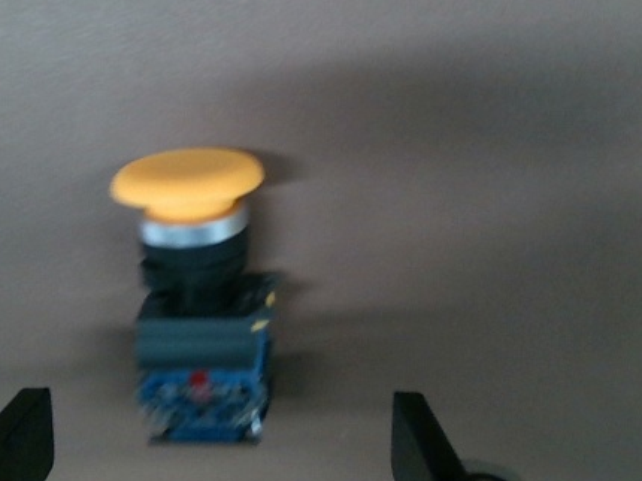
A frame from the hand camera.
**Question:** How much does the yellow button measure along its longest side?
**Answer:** 41 millimetres

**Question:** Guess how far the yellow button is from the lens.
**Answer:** 150 millimetres

